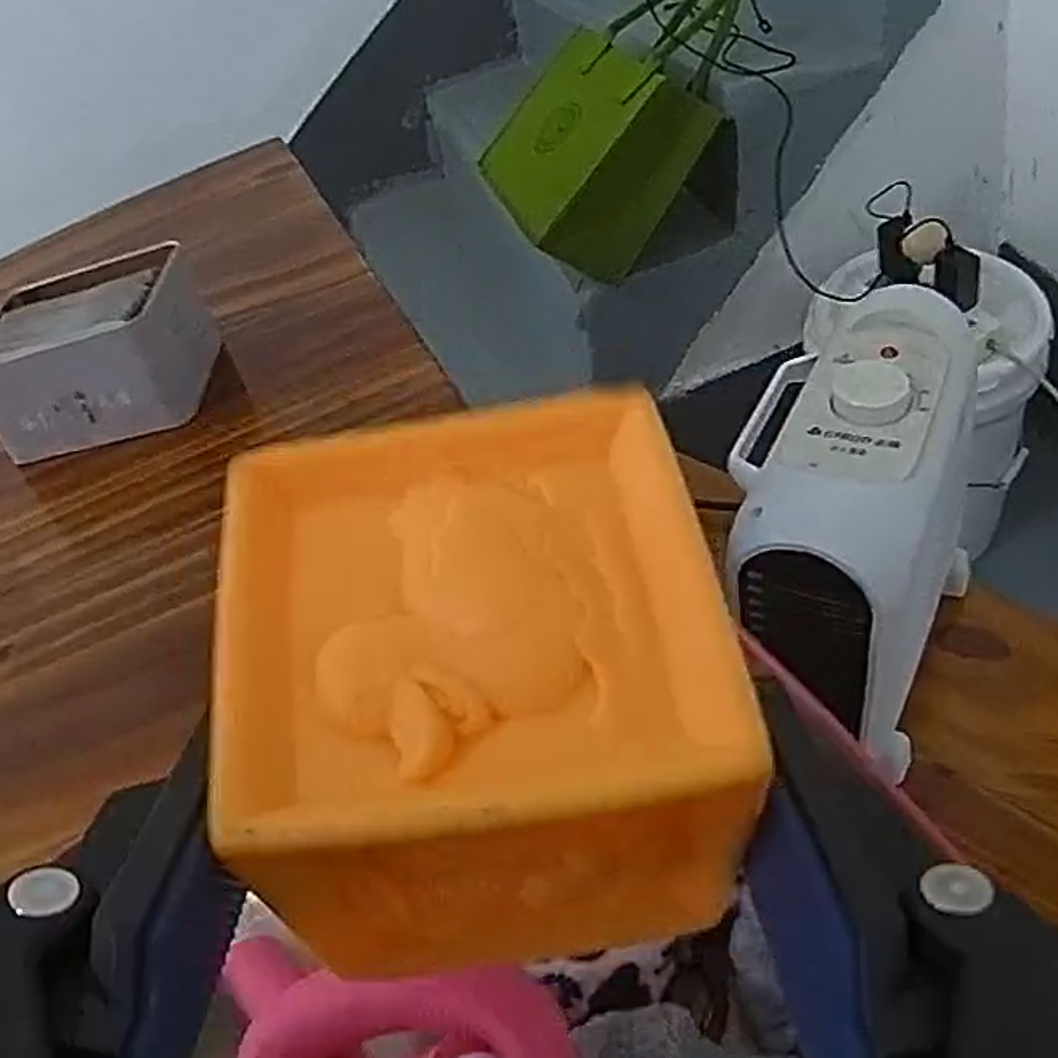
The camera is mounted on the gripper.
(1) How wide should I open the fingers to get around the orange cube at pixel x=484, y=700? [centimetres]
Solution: Maybe 5.3 cm.
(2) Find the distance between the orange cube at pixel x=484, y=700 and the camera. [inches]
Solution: Roughly 3.7 in.
